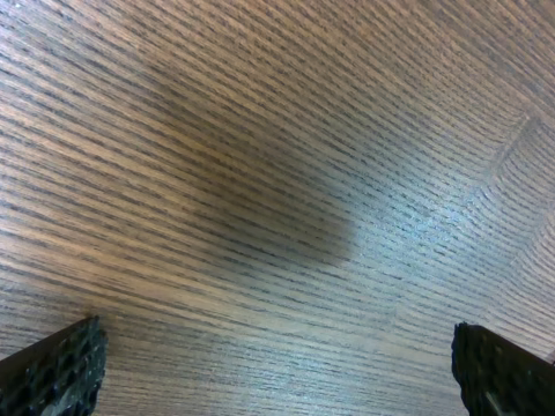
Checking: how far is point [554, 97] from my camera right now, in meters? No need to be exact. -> It's 0.11 m away.
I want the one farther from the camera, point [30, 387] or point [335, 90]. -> Point [335, 90], by depth.
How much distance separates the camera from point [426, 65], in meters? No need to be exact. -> That's 0.10 m.
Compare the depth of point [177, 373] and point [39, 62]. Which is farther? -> Point [177, 373] is farther.
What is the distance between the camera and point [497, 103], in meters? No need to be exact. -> Around 0.11 m.
